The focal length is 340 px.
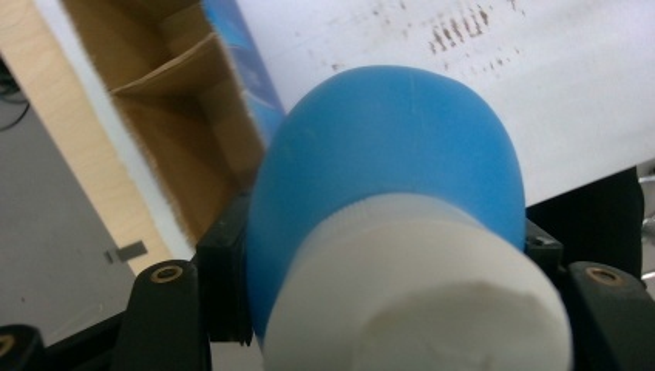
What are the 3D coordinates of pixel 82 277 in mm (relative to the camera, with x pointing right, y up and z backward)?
(-899, -335, -1218)

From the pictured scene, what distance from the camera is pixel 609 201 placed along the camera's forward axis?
0.449 m

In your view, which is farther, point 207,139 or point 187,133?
point 207,139

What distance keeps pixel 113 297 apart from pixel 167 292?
1.434 metres

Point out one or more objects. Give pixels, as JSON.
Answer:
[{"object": "bottle", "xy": [386, 155]}, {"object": "white cap", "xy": [417, 297]}]

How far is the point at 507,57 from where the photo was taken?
39.2cm

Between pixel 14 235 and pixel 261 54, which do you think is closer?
pixel 261 54

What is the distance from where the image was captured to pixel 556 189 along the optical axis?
1.390 ft

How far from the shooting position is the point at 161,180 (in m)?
0.278

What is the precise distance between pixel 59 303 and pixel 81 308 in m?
0.082

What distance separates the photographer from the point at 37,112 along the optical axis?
0.451 m

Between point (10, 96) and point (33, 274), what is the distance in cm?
63.3

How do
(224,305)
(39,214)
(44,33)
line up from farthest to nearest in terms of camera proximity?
(39,214)
(44,33)
(224,305)

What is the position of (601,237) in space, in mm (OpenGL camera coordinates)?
(383, -72, -465)

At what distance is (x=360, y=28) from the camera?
0.392 m

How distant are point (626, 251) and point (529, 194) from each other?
7.57 inches

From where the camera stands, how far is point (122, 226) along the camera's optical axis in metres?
0.481

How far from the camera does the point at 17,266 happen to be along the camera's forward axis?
1221 mm
